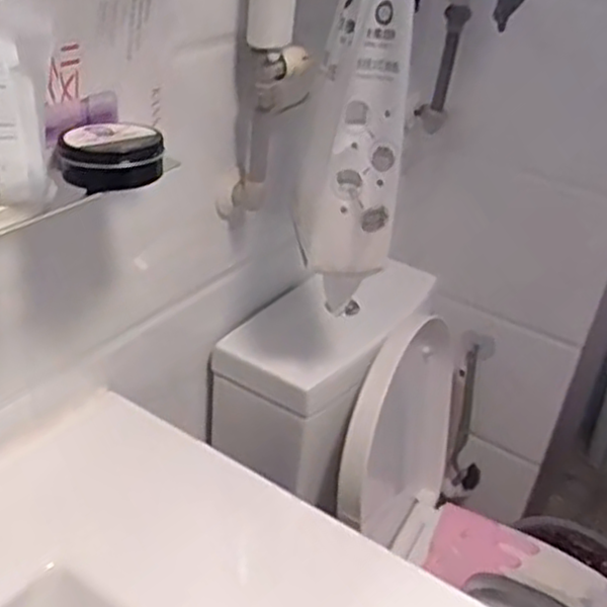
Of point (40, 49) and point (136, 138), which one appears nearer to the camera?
point (40, 49)

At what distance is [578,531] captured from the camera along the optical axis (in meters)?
1.605

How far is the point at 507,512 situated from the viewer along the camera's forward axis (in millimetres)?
1827

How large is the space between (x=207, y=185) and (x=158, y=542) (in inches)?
16.12

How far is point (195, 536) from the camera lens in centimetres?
79.4

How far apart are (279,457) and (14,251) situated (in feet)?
1.594

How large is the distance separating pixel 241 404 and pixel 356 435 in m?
0.157

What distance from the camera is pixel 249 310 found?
3.495 feet

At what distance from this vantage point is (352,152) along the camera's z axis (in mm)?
787

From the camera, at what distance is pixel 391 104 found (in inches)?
30.34

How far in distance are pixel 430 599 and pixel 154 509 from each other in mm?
289

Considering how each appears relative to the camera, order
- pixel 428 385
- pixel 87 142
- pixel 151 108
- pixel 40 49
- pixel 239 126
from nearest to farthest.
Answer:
pixel 40 49
pixel 87 142
pixel 151 108
pixel 239 126
pixel 428 385

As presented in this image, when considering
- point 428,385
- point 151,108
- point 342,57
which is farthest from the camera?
point 428,385

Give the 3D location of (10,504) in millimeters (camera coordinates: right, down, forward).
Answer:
(-304, 208, 784)

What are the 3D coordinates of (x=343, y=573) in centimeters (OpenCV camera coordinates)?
(3.7, 25.6, 74.6)

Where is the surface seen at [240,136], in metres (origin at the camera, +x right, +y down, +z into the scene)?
(-0.076, -0.200, 0.921)

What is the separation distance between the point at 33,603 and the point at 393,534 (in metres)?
0.890

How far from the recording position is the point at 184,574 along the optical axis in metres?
0.793

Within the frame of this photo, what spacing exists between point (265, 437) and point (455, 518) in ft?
1.647

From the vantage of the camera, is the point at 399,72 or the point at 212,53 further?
the point at 212,53

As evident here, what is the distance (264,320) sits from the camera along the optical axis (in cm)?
106.5

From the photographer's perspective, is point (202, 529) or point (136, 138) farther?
point (202, 529)

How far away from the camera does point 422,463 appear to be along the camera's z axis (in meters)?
1.408
